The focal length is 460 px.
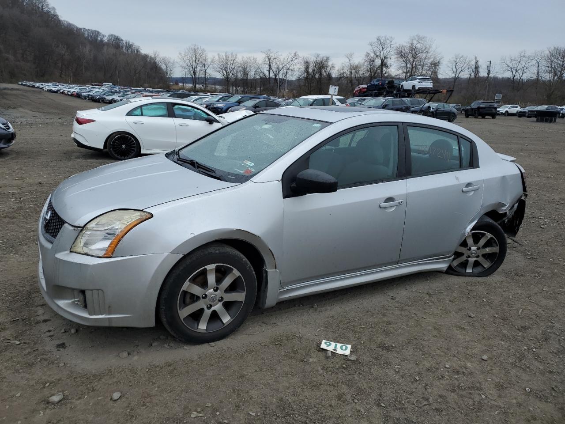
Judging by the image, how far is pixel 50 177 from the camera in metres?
8.36

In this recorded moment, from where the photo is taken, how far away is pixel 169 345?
3.15m

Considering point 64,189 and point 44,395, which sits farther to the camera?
point 64,189

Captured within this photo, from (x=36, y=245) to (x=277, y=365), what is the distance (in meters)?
3.28

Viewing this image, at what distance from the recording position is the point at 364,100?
31.4 metres

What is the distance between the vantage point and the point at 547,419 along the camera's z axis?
2.64 m

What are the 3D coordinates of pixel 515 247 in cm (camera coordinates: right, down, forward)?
(285, 43, 558)

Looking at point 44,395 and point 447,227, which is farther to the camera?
point 447,227

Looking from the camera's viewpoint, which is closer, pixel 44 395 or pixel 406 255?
pixel 44 395

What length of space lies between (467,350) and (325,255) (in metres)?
1.22

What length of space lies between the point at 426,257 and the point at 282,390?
2.04 m

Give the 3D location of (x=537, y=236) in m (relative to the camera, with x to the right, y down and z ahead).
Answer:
(3.34, 0.33, 5.99)

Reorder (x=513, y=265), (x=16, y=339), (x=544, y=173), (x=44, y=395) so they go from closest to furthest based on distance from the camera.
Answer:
(x=44, y=395), (x=16, y=339), (x=513, y=265), (x=544, y=173)

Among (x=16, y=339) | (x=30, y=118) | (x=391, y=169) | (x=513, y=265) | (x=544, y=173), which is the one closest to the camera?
(x=16, y=339)

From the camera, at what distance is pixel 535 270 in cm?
486

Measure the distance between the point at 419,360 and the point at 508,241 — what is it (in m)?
3.35

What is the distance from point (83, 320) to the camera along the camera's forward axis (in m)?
2.87

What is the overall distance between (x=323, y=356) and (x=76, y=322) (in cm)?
164

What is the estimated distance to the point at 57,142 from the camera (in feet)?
44.0

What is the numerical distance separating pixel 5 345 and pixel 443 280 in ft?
12.1

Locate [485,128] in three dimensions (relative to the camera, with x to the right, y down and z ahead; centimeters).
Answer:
(1246, -514, 2809)

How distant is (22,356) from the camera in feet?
9.68

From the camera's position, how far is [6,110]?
1102 inches
